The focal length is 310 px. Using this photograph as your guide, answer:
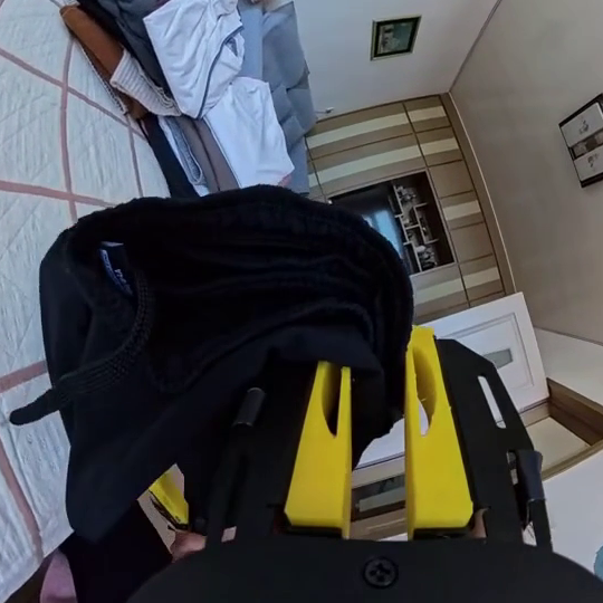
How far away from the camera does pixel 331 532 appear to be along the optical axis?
5.6 cm

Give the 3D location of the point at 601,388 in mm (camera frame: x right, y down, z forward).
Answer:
(2654, 733, 1874)

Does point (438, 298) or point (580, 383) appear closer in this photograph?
point (580, 383)

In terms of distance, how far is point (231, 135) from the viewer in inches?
29.74

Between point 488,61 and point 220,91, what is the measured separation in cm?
362.7

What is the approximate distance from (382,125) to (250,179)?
13.333ft

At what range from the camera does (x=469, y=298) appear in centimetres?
409.5

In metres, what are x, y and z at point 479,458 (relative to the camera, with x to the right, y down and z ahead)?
(0.042, 0.038, 0.062)

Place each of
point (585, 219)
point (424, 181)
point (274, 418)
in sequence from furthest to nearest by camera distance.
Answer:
point (424, 181) → point (585, 219) → point (274, 418)

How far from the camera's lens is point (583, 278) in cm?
232.0

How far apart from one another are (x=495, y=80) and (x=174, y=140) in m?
3.703

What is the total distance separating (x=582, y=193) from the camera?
1997 millimetres

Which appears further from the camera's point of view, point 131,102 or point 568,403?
point 568,403

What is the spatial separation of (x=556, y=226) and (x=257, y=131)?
10.622ft

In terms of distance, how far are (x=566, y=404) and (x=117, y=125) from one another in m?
3.531

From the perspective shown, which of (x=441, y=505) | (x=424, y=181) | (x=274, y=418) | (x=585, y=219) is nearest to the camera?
(x=441, y=505)

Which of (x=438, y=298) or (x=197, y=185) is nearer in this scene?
(x=197, y=185)

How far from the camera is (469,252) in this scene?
403.1cm

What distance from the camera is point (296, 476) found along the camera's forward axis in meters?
0.067

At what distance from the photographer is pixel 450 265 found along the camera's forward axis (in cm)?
412.1

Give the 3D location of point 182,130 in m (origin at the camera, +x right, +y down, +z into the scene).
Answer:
(-0.306, -0.418, 0.698)

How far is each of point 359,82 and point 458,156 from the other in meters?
1.757

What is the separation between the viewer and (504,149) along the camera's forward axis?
2975 mm
